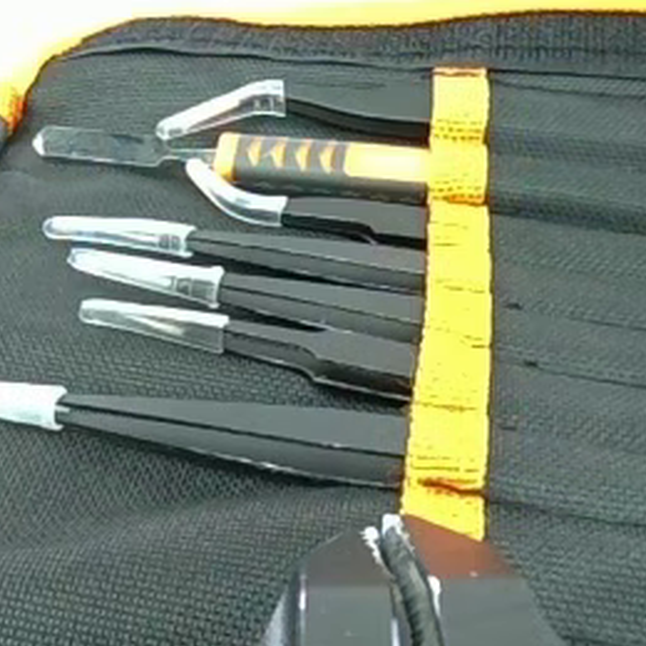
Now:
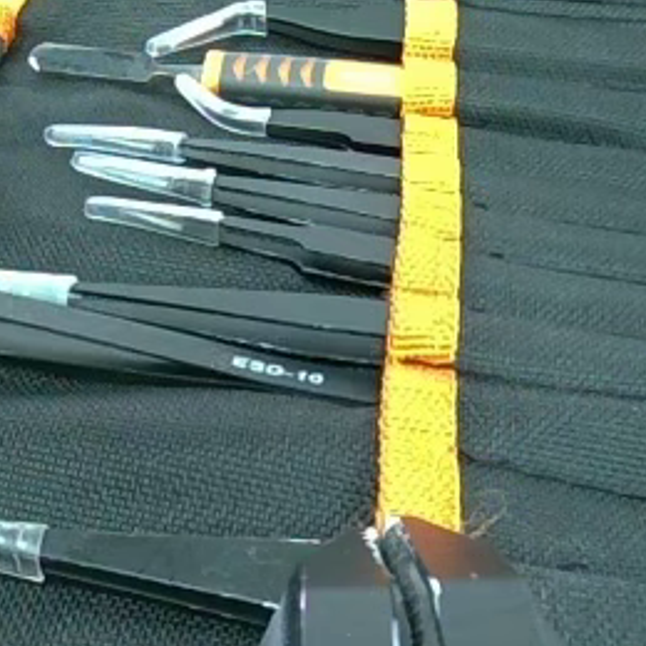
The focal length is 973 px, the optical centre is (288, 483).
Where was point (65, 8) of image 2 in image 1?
[76, 88]
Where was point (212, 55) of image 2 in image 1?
[226, 138]
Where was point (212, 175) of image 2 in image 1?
[219, 273]
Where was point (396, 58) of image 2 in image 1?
[423, 141]
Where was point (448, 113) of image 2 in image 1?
[478, 200]
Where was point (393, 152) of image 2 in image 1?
[418, 245]
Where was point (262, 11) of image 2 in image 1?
[280, 90]
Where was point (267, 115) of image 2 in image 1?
[282, 204]
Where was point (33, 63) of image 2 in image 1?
[38, 147]
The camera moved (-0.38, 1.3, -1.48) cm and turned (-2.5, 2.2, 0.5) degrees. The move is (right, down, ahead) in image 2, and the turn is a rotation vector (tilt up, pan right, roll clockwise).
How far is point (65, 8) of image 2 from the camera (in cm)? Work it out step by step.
In image 1: (76, 88)
Lens distortion: small
With the camera's turn undone = (76, 88) rotated by (2.5, -2.2, -0.5) degrees = (28, 36)
Shift in x = 28 - 65 = -37 px
Pixels from centre = 28 - 288 = -260 px
Depth = (focal length * move right - pixels from centre * move ahead) / shift = (973 * (-0.38) - (-260) * (-1.48)) / (-37) = (-369.74 - 384.8) / (-37) = -754.54 / (-37) = 20.4 cm
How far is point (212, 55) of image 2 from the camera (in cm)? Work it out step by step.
In image 1: (226, 138)
Lens distortion: small
With the camera's turn undone = (226, 138) rotated by (2.5, -2.2, -0.5) degrees = (184, 89)
Shift in y = 89 - 55 = 34 px
Pixels from centre = 89 - 483 = -394 px
Depth = (focal length * move down - pixels from centre * move ahead) / shift = (973 * 1.3 - (-394) * (-1.48)) / 34 = (1264.9 - 583.12) / 34 = 681.78 / 34 = 20.1 cm
